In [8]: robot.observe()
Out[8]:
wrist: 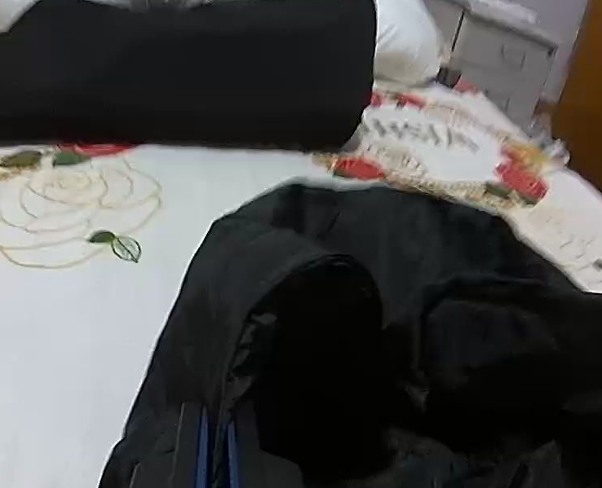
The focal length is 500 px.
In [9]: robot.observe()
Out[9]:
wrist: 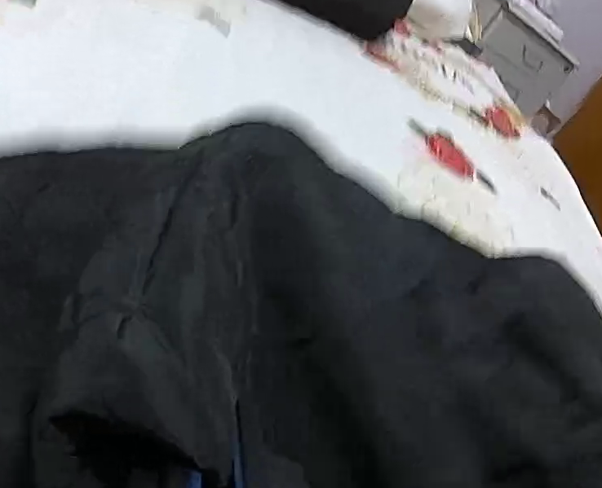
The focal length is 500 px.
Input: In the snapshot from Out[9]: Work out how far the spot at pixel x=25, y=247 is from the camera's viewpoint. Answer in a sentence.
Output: The camera is 16.2 cm from the spot at pixel x=25, y=247.
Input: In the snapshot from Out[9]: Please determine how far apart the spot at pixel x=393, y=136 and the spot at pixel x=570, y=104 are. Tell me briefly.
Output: About 201.8 cm.
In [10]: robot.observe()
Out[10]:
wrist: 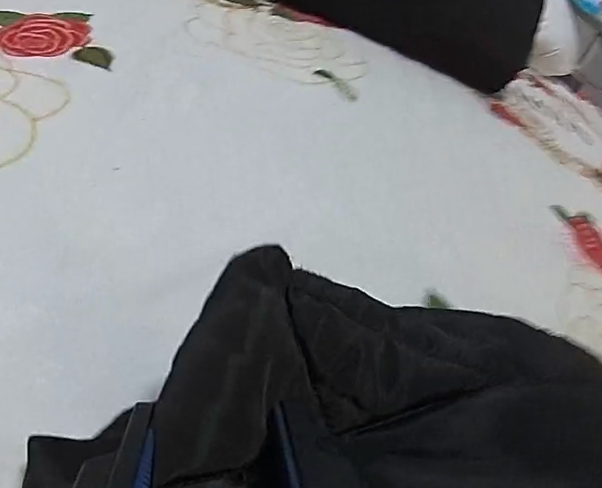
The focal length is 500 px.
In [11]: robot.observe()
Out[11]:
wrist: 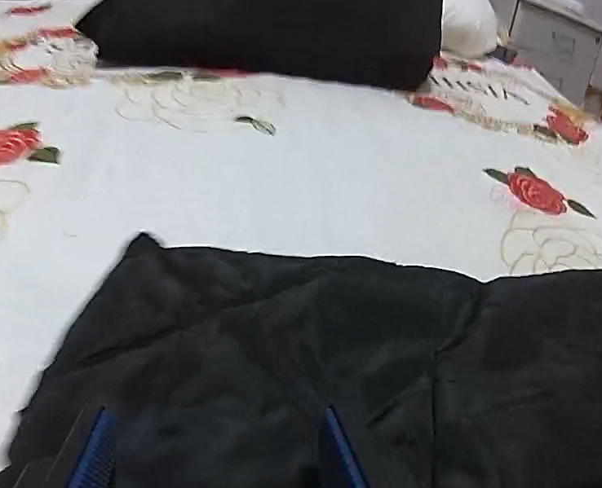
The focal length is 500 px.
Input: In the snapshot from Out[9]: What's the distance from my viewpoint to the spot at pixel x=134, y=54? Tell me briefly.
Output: 41.9 cm, roughly.
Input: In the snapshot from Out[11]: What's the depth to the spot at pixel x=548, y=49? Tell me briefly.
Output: 132.2 cm or so.
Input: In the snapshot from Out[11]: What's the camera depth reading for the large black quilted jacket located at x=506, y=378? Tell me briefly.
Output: 16.1 cm from the camera.
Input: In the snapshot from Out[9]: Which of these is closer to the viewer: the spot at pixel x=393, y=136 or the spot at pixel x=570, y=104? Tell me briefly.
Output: The spot at pixel x=393, y=136, it seems.
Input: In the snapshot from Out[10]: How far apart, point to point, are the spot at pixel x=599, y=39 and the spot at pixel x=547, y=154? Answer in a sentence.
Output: That's roughly 84.2 cm.
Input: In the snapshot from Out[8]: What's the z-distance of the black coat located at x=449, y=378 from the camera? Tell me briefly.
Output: Roughly 21.6 cm.
